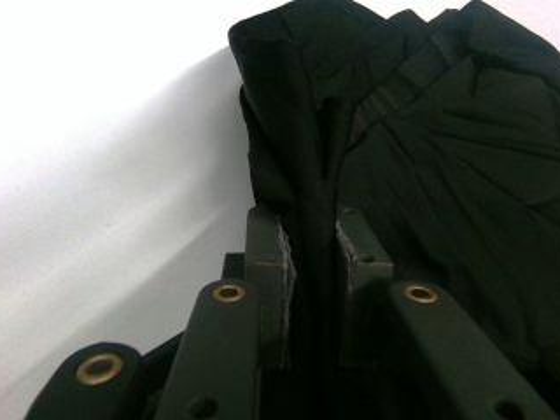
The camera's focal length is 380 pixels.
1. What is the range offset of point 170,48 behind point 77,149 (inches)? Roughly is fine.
1 inch
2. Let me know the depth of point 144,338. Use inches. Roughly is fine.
4 inches
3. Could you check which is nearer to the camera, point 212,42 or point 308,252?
point 308,252
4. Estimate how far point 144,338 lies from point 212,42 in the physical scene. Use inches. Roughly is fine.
5 inches
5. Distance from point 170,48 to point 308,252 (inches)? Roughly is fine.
4 inches
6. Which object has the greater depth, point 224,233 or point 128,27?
point 128,27
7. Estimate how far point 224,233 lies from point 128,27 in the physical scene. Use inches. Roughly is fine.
4 inches
